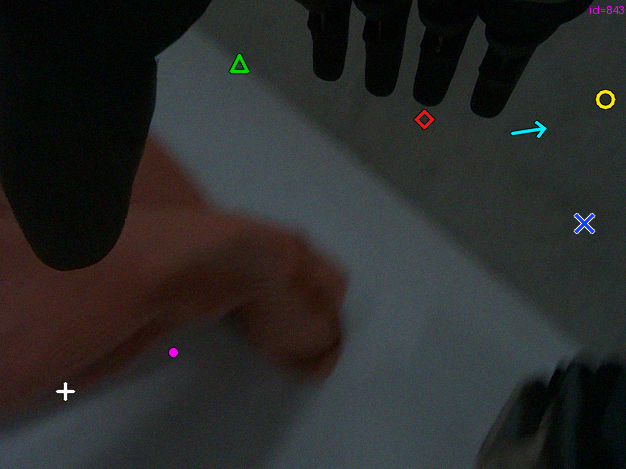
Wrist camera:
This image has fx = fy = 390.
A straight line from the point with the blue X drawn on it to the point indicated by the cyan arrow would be 153 millimetres long.
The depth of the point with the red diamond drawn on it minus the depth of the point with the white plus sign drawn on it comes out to 436 millimetres.
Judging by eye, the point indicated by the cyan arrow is 559 millimetres from the camera.
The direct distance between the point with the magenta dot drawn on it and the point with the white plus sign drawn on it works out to 64 millimetres.
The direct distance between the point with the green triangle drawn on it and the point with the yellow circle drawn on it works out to 631 millimetres.
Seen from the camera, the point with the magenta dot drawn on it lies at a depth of 252 millimetres.
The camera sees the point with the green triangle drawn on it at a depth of 788 millimetres.
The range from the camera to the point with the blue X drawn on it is 565 millimetres.
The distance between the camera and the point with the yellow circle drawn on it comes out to 516 millimetres.
